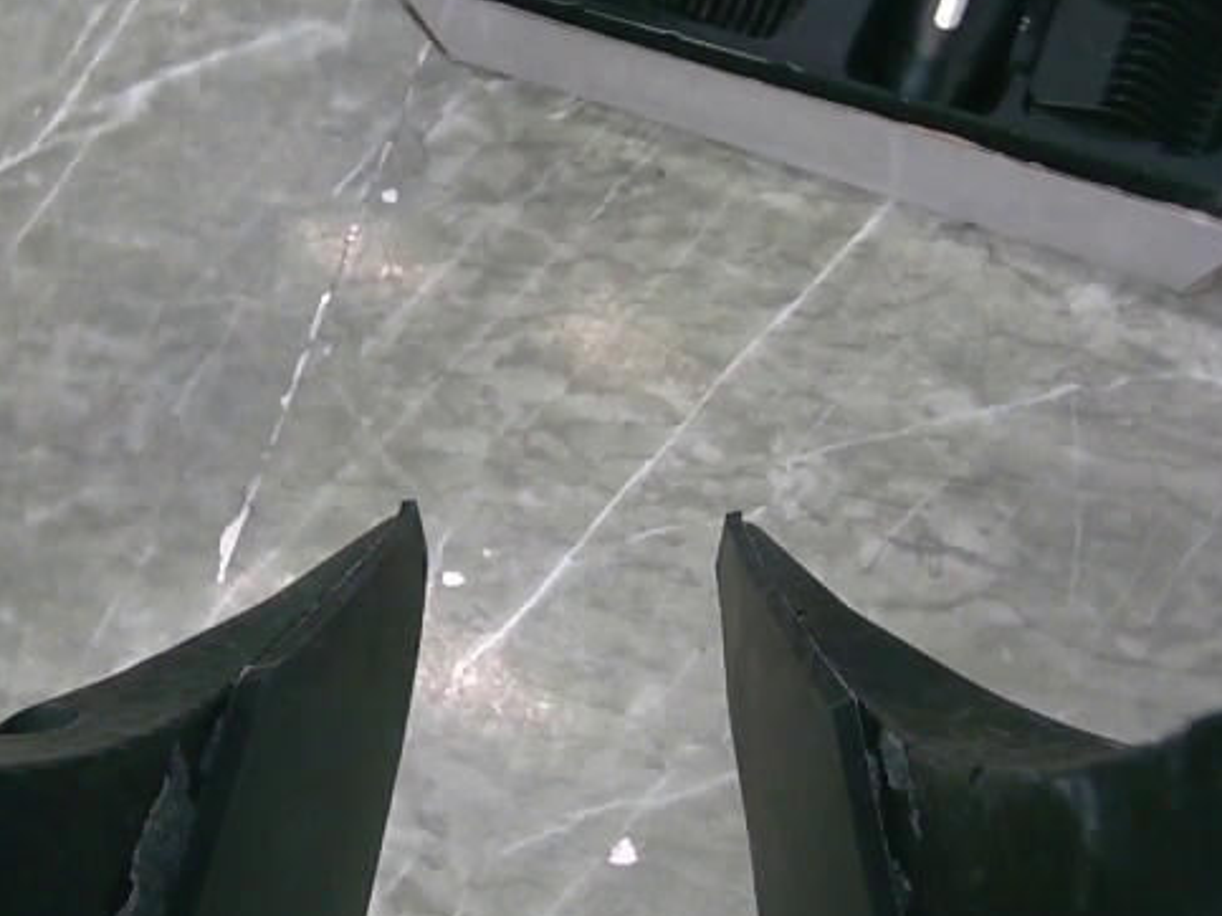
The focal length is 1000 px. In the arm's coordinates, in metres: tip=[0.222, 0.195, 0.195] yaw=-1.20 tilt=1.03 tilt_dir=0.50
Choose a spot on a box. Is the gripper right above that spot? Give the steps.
Box: pixel (1172, 246)
Spot straight below the gripper: (720, 553)
Error right in the picture ≈ 0.134 m
Error up in the picture ≈ 0.085 m
Picture right, in the arm's axes = (cos(yaw), sin(yaw)) = (cos(-1.20), sin(-1.20)) = (0.362, -0.932)
Picture up, in the arm's axes = (-sin(yaw), cos(yaw)) = (0.932, 0.362)
Move = error right * picture right + error up * picture up = 0.134 * (0.362, -0.932) + 0.085 * (0.932, 0.362) = (0.128, -0.094) m
New position = tip + move = (0.222, 0.195) + (0.128, -0.094) = (0.350, 0.101) m
Length of the move = sqrt(0.128^2 + (-0.094)^2) = 0.159 m
Lined up (within 0.02 m)? 0.159 >= 0.02, so no
